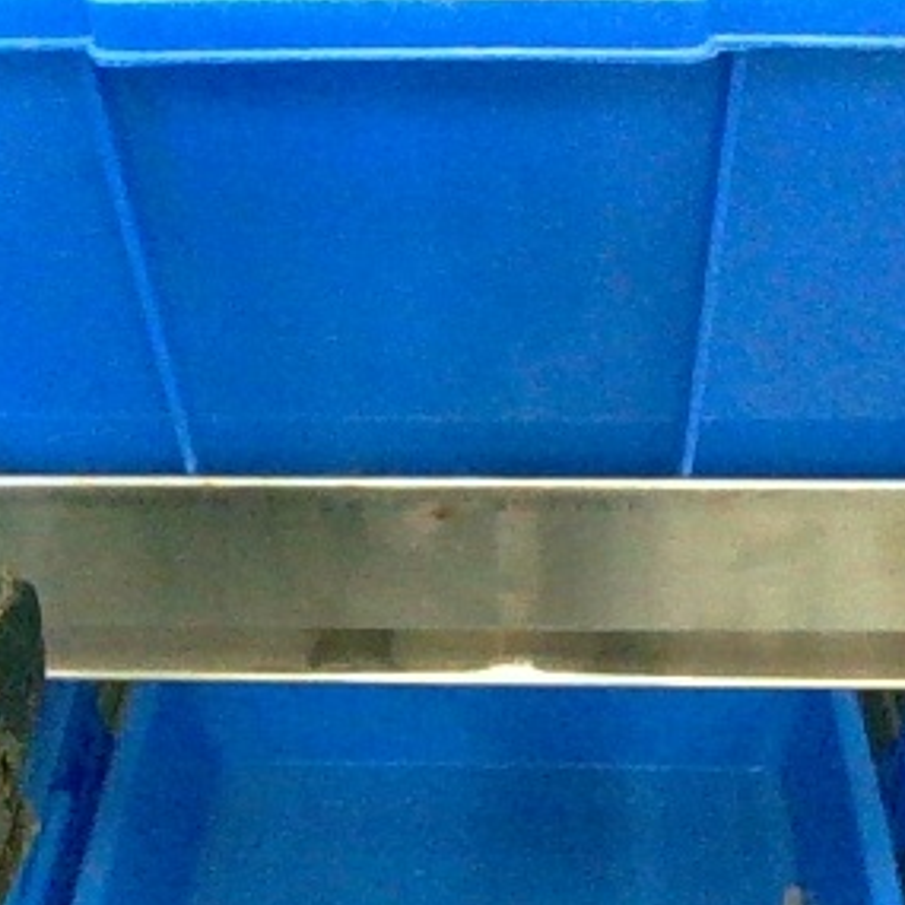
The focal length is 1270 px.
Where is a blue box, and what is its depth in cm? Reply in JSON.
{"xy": [385, 890], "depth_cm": 81.6}
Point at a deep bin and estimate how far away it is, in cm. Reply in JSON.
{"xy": [379, 17], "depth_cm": 24.4}
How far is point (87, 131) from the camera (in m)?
0.278
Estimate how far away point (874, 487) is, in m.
0.301
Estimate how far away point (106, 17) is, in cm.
24.7
